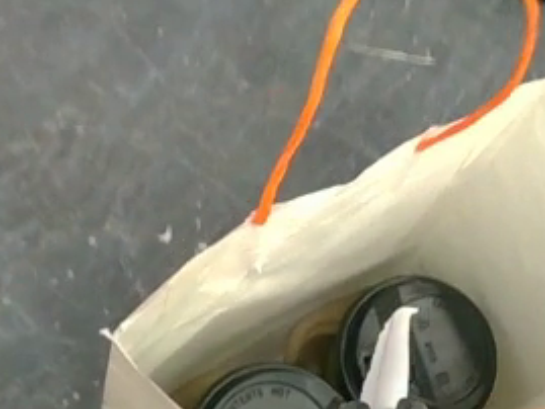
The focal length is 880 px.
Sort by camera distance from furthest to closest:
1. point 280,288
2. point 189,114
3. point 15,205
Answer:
point 189,114
point 15,205
point 280,288

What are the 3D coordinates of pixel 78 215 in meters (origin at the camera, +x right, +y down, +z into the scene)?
(-0.121, 0.009, 0.582)

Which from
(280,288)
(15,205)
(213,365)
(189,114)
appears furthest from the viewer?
(189,114)

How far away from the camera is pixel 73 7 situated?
0.646m

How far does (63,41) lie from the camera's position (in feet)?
2.078

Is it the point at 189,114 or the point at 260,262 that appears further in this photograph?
the point at 189,114

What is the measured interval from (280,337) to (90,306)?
0.130m

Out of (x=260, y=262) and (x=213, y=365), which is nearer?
(x=260, y=262)

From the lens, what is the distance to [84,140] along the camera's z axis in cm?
60.5

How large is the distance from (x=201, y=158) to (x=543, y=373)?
0.927 ft

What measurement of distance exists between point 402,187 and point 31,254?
0.927 ft

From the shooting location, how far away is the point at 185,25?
25.89 inches

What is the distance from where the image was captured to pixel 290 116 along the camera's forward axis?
642 mm

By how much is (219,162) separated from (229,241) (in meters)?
0.307

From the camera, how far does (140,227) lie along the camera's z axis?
0.586 metres

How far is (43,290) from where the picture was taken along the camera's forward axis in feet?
1.828

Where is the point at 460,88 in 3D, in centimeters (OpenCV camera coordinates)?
(14.8, -9.0, 68.2)

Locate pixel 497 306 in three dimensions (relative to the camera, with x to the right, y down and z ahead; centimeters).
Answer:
(12.1, 5.5, 45.8)

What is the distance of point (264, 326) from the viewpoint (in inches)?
17.74

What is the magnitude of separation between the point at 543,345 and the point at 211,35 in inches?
13.66

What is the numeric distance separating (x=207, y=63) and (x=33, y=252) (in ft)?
0.602

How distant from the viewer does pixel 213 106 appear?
0.634 m

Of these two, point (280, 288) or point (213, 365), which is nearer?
point (280, 288)
